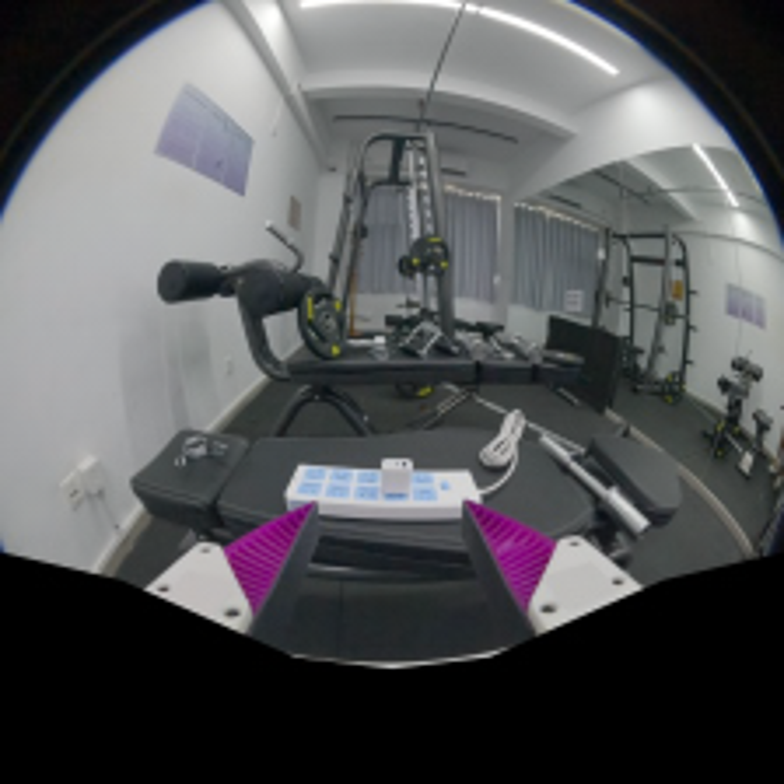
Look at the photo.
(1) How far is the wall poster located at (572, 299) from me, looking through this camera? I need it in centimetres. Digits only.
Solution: 272.6
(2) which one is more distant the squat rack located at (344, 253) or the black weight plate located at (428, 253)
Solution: squat rack
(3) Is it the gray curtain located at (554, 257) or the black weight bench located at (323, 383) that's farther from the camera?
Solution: gray curtain
